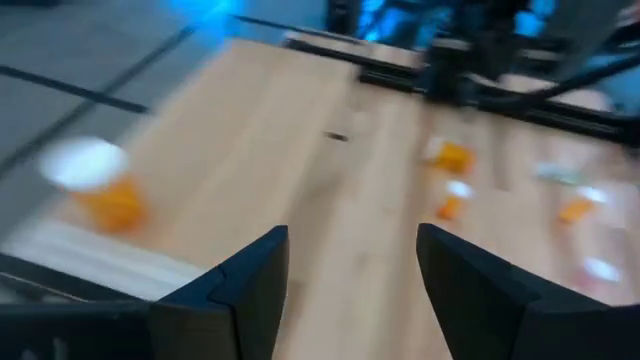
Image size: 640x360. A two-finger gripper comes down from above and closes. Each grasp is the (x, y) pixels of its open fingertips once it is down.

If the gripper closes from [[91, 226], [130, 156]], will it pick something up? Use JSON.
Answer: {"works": true}

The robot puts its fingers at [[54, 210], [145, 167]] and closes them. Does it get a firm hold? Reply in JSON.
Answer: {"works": true}

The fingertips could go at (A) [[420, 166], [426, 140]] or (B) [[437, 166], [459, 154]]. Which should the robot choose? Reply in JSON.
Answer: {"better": "B", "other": "misses"}

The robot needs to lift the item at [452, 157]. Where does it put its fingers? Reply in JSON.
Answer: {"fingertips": [[430, 151], [473, 170]]}

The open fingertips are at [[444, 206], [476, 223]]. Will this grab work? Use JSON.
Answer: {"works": false, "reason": "finger_hits_object"}

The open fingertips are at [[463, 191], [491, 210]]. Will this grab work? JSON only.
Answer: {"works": false, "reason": "misses"}

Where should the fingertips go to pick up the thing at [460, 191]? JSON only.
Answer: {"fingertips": [[436, 193], [466, 210]]}

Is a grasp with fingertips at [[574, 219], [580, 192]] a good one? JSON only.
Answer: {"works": true}

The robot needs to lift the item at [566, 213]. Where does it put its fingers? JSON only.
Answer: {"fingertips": [[560, 196], [594, 216]]}

